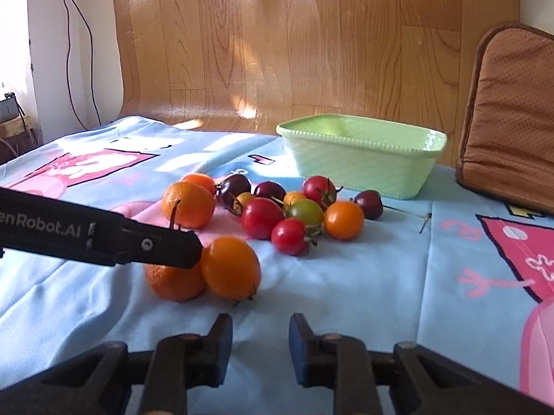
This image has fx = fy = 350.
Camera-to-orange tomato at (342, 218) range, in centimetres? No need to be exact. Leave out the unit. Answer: 24
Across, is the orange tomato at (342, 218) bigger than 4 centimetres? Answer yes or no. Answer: No.
